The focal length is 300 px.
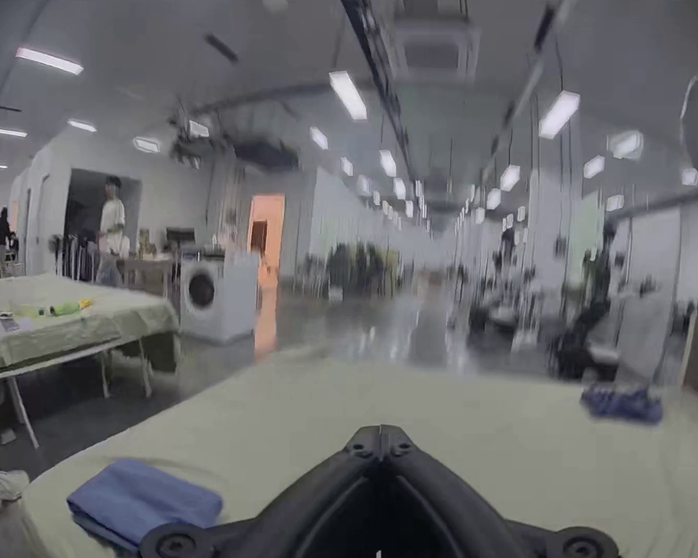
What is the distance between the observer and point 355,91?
406.0 cm

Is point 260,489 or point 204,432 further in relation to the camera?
point 204,432

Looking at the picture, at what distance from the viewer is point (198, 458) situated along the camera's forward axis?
1.499ft

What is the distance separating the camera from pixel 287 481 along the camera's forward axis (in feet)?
1.44

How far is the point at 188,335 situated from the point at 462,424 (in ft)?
9.17

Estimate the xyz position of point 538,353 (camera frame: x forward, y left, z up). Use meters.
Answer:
(3.089, -2.357, -0.912)

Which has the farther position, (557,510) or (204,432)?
(204,432)

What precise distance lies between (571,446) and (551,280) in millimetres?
6084

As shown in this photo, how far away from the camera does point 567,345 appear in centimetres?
224.4

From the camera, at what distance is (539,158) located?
5.35 m

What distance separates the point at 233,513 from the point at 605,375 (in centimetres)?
309.3

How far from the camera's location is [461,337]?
388.0cm

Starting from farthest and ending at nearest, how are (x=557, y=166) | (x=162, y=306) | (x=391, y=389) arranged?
(x=557, y=166) → (x=162, y=306) → (x=391, y=389)

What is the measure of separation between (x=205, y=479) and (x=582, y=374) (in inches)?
116.92

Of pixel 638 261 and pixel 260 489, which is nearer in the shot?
pixel 260 489

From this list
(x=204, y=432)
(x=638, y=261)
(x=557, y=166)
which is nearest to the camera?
(x=204, y=432)

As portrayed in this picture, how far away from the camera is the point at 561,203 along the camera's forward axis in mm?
5214

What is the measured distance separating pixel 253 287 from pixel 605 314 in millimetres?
3598

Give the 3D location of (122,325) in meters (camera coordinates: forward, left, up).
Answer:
(1.108, 1.057, -0.190)

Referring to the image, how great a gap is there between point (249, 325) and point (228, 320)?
36.5 cm

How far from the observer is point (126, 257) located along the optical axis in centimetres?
260.1

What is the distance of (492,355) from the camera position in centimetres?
301.8

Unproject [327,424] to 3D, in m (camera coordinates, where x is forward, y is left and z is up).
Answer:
(0.666, 0.058, -0.353)
